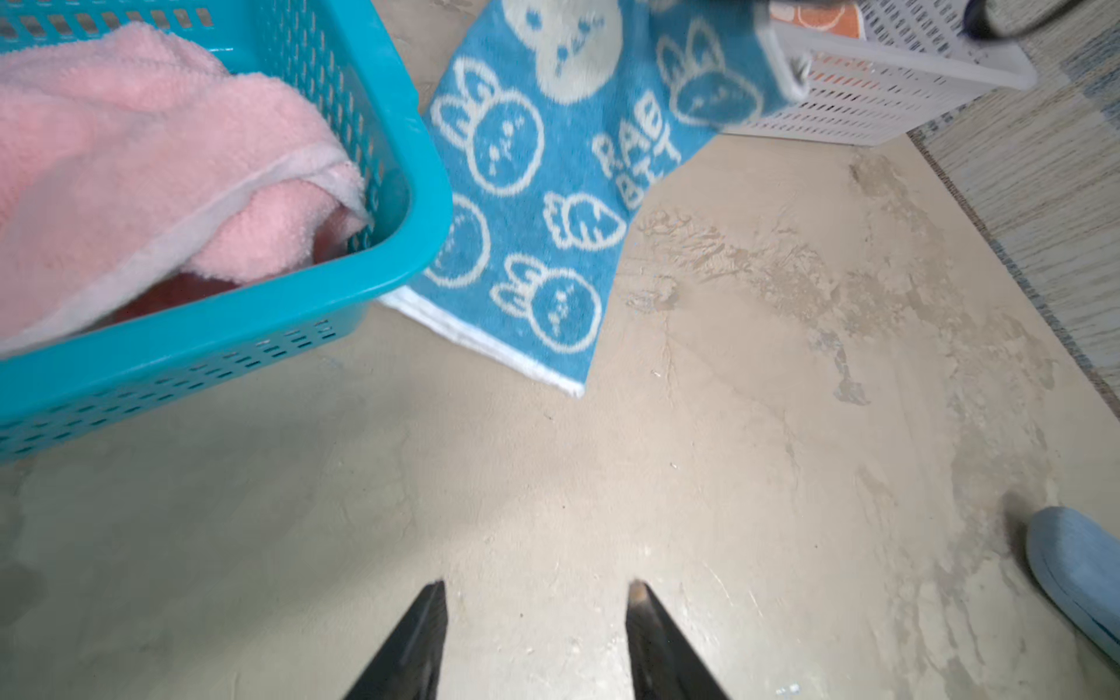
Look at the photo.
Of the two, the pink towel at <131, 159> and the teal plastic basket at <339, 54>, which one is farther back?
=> The teal plastic basket, by depth.
